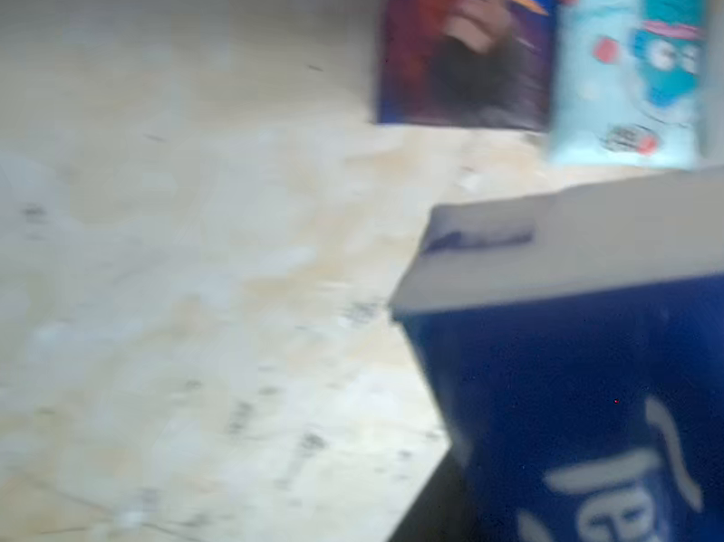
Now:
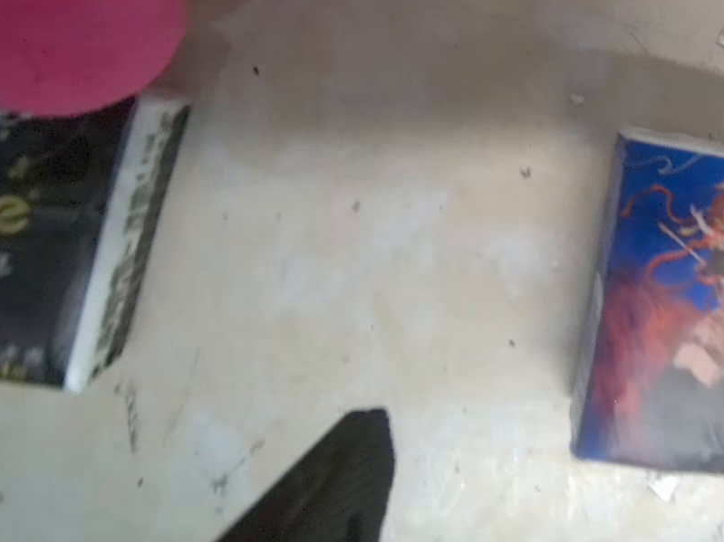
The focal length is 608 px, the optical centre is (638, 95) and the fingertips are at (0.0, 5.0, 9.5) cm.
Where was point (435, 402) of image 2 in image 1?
[246, 124]
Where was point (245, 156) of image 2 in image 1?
out of view
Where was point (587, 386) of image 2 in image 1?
[380, 64]
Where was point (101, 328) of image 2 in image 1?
out of view
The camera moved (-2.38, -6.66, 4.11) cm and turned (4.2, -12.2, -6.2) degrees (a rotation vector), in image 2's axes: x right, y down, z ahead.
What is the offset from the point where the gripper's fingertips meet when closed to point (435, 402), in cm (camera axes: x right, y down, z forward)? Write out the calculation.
Same point in image 1: (246, 124)
Lens distortion: small
With the camera's turn undone = (246, 124) rotated by (-4.2, 12.2, 6.2) degrees = (405, 132)
Disparity in y = 132 - 402 = -270 px
Pixels from centre = 132 - 95 = 37 px
Depth = (focal length * move down - pixels from centre * move ahead) / disparity = (608 * (-6.66) - 37 * 4.11) / (-270) = (-4049.28 - 152.07) / (-270) = -4201.35 / (-270) = 15.6 cm
Right of the camera ~ -5.2 cm
Down from the camera ~ 7.4 cm
Offset = (right, down, depth) - fingertips = (-5.2, 7.4, 15.6) - (0.0, 5.0, 9.5) = (-5.2, 2.4, 6.1) cm
If I closed now, would that point be between the fingertips? no
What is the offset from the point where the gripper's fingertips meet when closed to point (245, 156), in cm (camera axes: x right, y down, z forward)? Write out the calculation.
Same point in image 1: out of view, so can't triangulate
Depth ~ 15.6 cm
Right of the camera ~ -10.1 cm
Down from the camera ~ 1.4 cm
Offset = (right, down, depth) - fingertips = (-10.1, 1.4, 15.6) - (0.0, 5.0, 9.5) = (-10.1, -3.6, 6.1) cm
If I closed now, would that point be between the fingertips? no
